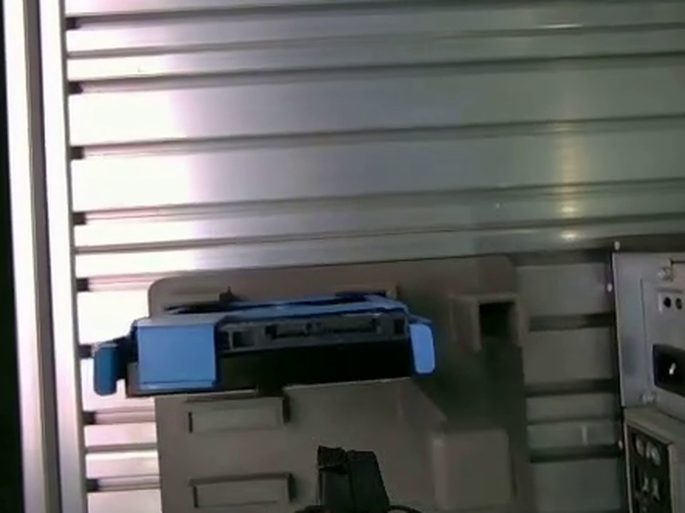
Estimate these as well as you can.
Please report the distance between the lens and the point at 633,159.
A. 22.8 centimeters
B. 38.2 centimeters
C. 63.9 centimeters
=> B
Next, the distance between the disk seen at 266,343 and the point at 252,227.
A. 9.5 centimeters
B. 16.2 centimeters
=> B
How far from the point at 546,82 is the point at 297,61?
A. 15.4 centimeters
B. 10.4 centimeters
=> A
Identify whichever of the point at 297,61 and the disk seen at 266,343 lies farther from the camera.
A. the point at 297,61
B. the disk seen at 266,343
=> A
